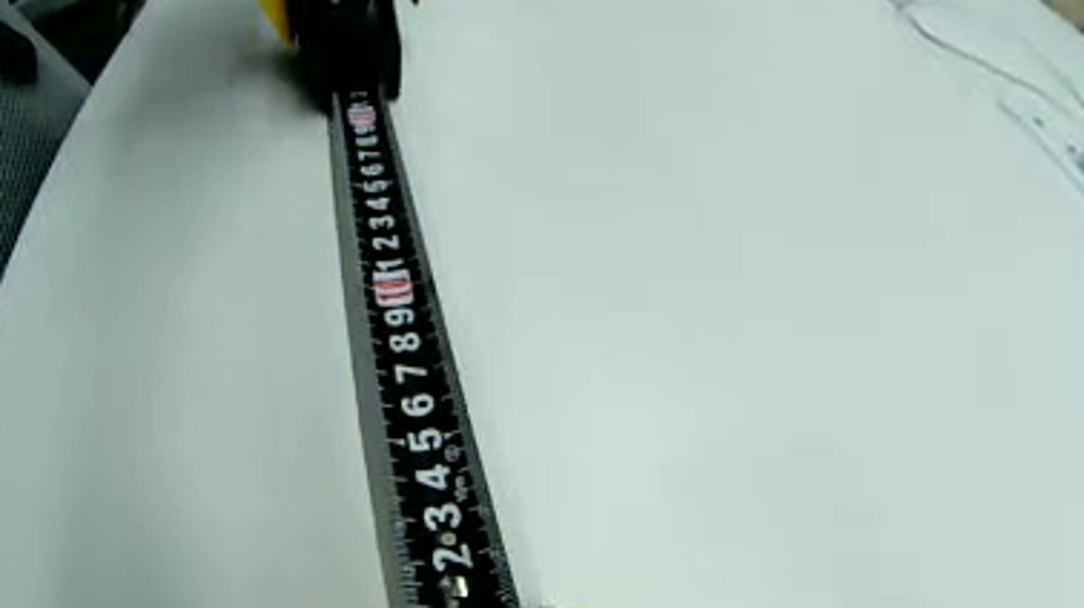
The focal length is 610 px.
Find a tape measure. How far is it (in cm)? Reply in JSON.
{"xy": [431, 503], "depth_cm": 13.4}
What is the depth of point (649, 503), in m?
0.142
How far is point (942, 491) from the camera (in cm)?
13.4
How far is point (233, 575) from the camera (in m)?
0.134
